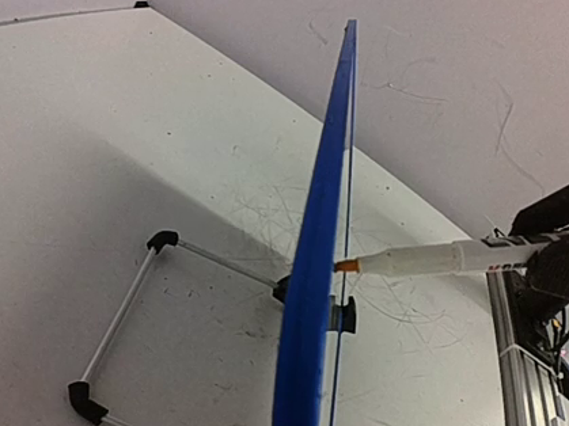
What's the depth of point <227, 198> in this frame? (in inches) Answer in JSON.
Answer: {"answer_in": 17.0}
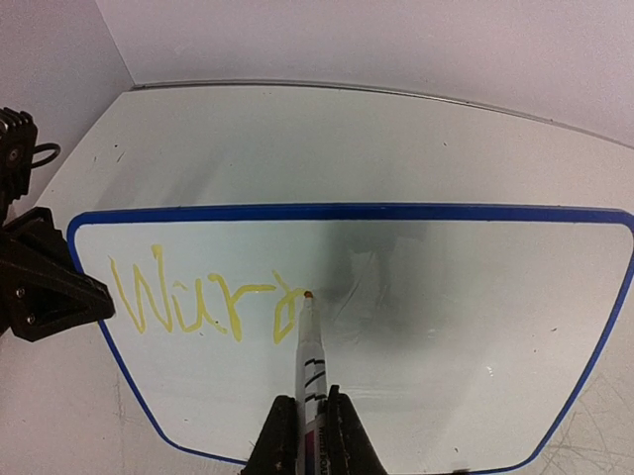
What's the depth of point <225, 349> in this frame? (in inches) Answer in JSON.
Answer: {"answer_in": 6.8}
